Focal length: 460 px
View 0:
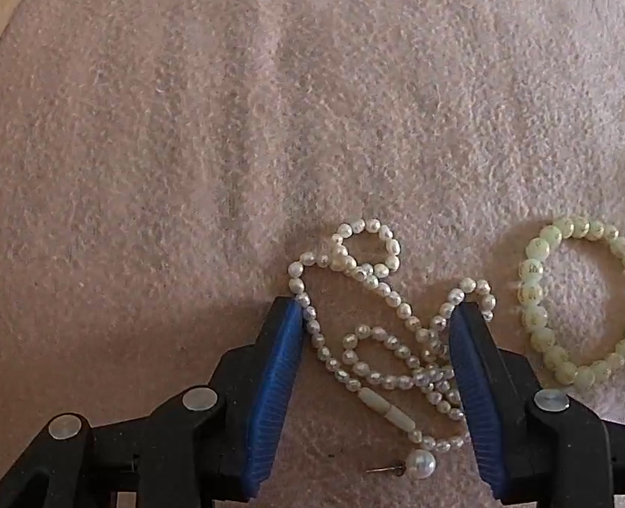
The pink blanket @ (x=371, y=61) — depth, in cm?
It's about 14.4 cm away.
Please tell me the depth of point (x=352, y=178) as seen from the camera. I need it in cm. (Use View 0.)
Close to 13.4 cm.
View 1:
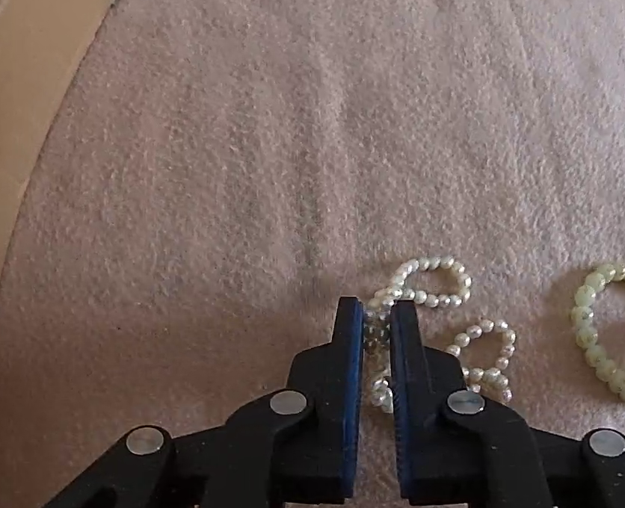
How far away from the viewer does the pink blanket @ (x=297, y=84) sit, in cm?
I'd say 15.9 cm.
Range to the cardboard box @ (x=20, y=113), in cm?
It's about 11.6 cm away.
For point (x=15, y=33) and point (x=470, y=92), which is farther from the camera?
The farther one is point (x=470, y=92).
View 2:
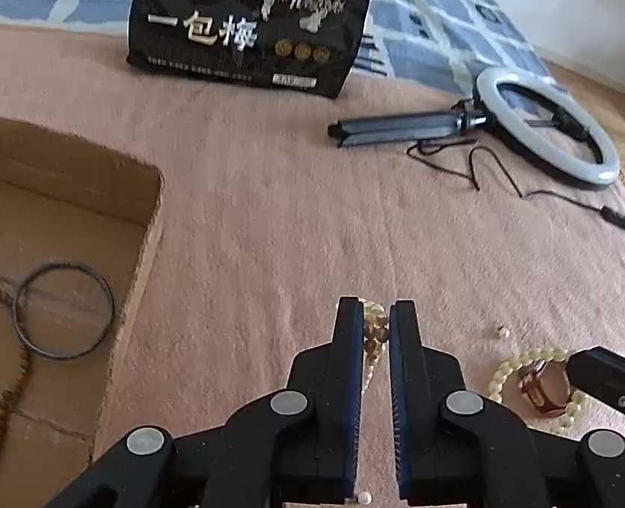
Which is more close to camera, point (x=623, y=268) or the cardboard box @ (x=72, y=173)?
It's the cardboard box @ (x=72, y=173).
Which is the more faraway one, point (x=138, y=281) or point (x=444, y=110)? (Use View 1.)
Point (x=444, y=110), I'd say.
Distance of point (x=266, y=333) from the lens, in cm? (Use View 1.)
Point (x=266, y=333) sits about 13.4 cm away.
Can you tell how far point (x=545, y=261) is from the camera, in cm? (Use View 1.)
Point (x=545, y=261) sits about 14.9 cm away.
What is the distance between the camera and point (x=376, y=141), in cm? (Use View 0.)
Depth: 13.8 cm.
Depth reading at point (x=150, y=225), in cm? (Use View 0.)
About 12.3 cm.
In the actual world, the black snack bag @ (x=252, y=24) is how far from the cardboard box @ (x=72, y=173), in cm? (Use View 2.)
Best guess: 23.4 cm.
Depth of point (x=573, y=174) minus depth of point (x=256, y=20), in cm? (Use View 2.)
10.0 cm more distance.
